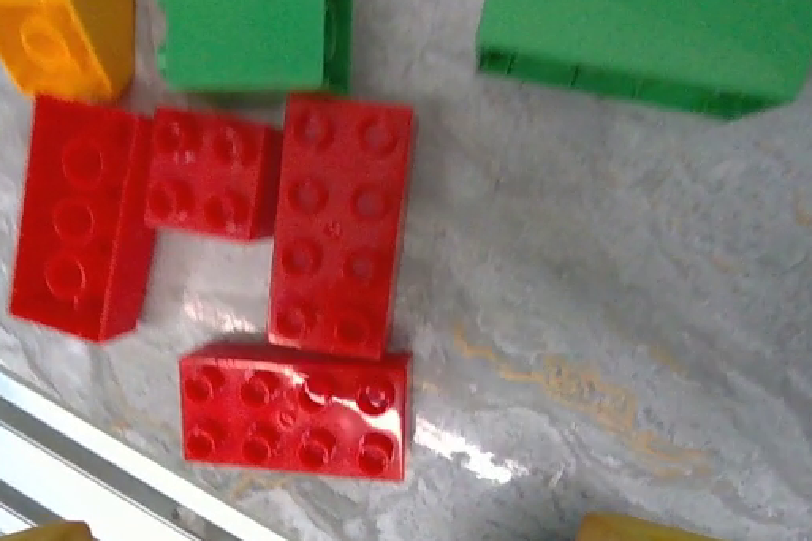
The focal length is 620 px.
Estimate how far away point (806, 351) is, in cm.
15.4
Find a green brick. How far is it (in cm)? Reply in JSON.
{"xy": [258, 13], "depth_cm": 13.9}
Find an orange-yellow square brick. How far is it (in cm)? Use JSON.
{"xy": [51, 2], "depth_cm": 15.1}
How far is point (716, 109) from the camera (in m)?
0.145
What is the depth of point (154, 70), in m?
0.179
